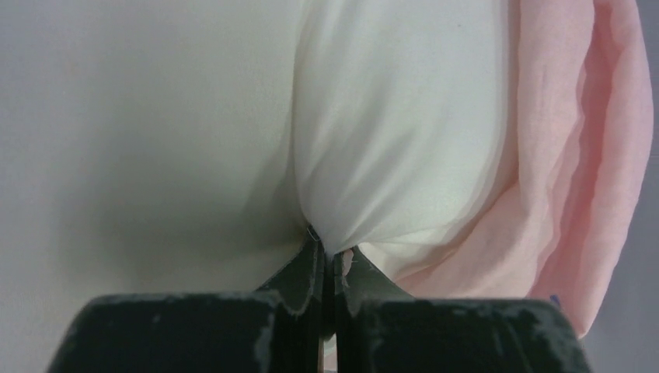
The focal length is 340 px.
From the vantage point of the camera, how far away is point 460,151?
150 millimetres

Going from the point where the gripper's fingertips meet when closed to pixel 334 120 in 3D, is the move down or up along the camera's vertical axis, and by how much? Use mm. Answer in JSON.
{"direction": "up", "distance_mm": 44}

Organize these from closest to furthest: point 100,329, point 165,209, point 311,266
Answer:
1. point 100,329
2. point 311,266
3. point 165,209

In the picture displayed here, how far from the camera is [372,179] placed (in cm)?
13.1

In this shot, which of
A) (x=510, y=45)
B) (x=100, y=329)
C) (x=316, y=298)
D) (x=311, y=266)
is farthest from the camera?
(x=510, y=45)

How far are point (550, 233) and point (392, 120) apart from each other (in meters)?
0.110

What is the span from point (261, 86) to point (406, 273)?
0.098 m

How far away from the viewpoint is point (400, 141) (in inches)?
5.34

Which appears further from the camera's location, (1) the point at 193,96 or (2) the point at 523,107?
(2) the point at 523,107

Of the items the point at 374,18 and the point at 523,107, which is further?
the point at 523,107

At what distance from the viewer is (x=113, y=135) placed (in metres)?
0.106

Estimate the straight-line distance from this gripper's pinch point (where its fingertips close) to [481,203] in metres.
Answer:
0.073

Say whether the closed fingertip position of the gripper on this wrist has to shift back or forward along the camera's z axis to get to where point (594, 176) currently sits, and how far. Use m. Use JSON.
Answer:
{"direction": "forward", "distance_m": 0.024}

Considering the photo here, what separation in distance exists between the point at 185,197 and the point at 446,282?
0.378 ft

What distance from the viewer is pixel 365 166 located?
0.131 m

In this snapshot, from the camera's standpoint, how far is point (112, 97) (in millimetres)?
104

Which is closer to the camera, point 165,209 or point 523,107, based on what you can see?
point 165,209

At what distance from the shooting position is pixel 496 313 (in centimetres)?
3.2

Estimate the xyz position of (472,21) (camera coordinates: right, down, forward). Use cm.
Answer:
(5.9, -7.1, 14.2)

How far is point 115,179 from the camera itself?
0.360 feet

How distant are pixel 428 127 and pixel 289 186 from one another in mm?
63

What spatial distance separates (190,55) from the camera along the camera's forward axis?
0.358 feet

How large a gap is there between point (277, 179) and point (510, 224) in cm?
11.1

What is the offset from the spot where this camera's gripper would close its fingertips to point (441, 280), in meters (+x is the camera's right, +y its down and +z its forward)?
(0.050, 0.023, 0.002)

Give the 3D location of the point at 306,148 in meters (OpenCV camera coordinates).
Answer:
(-0.011, -0.015, 0.128)

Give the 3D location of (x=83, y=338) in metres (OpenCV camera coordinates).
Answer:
(-0.024, 0.014, 0.031)
